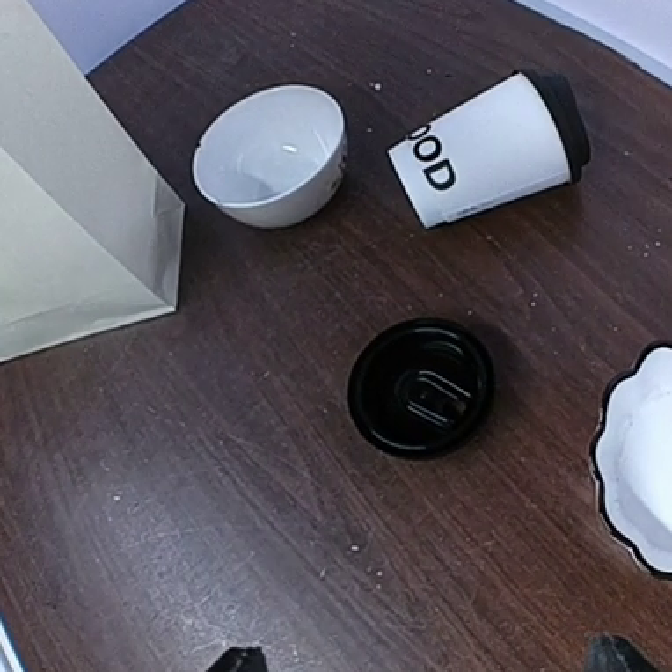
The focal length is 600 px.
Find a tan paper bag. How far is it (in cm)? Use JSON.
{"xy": [11, 219], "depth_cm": 30.3}
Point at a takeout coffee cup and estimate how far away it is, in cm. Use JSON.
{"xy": [511, 143], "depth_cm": 35.2}
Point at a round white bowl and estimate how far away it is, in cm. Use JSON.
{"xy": [270, 160], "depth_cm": 44.8}
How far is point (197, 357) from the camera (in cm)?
41.5
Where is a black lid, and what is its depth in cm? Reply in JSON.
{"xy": [421, 380], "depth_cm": 36.9}
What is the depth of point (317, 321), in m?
0.409
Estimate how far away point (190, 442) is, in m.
0.390
